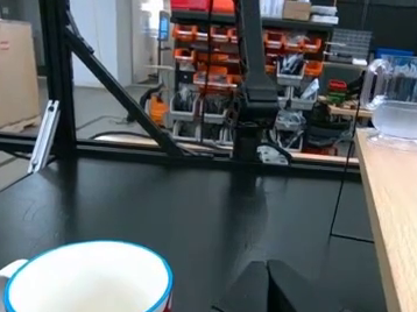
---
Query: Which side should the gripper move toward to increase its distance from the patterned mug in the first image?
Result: right
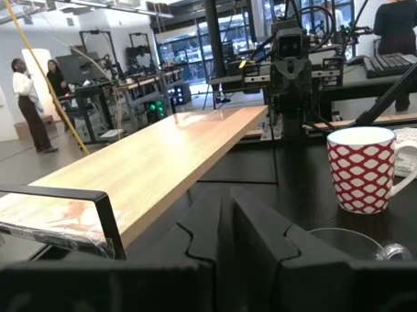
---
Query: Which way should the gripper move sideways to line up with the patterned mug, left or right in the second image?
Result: right
